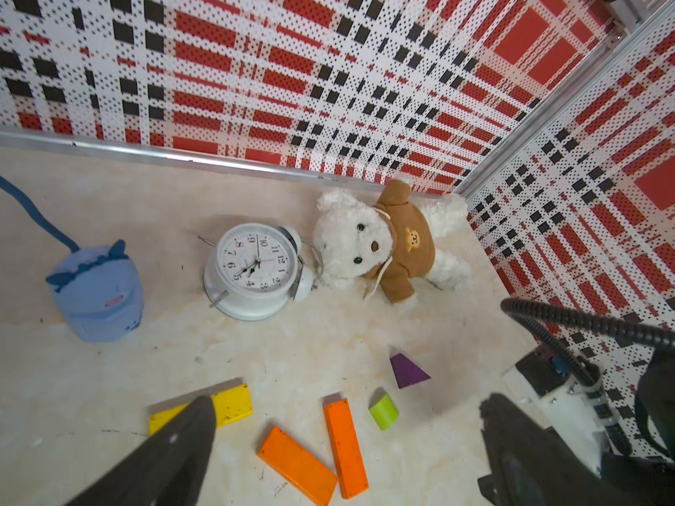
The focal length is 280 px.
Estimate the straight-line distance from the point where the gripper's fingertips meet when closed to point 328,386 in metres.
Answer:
0.294

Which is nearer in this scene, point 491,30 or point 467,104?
point 491,30

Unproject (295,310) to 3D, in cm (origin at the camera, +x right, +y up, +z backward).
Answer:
(-5.7, -7.6, -40.0)

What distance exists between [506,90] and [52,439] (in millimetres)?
806

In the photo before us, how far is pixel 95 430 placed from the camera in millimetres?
259

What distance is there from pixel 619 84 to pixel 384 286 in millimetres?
591

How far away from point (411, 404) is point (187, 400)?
286mm

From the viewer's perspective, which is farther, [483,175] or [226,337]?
[483,175]

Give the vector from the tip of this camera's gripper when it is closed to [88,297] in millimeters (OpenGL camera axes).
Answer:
(-200, 16, -137)

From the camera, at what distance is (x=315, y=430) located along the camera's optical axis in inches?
13.21

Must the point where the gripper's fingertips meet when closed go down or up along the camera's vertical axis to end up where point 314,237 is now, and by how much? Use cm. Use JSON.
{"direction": "up", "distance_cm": 7.1}

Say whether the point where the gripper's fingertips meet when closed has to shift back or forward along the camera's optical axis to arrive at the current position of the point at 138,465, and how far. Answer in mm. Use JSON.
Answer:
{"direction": "back", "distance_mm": 29}

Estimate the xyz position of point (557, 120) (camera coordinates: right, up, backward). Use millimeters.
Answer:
(492, 276, -615)

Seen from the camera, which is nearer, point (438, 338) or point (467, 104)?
point (438, 338)

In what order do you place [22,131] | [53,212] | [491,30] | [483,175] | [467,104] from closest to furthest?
[53,212]
[22,131]
[491,30]
[467,104]
[483,175]

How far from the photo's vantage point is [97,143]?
1.358 ft

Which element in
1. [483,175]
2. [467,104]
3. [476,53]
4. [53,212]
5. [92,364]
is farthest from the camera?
[483,175]

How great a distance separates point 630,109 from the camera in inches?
20.28

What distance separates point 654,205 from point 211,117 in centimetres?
78.1

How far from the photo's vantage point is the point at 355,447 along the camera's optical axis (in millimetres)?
333

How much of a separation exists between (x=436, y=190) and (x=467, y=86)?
0.283 m

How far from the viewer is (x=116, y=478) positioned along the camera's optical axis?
64 mm

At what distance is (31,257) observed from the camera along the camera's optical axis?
30.2cm

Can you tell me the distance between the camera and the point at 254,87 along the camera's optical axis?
1.442 feet

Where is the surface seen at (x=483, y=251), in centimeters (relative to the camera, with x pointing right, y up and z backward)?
(36.8, 0.4, -70.4)

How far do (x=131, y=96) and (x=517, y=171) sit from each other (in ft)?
2.578

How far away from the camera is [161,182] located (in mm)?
410
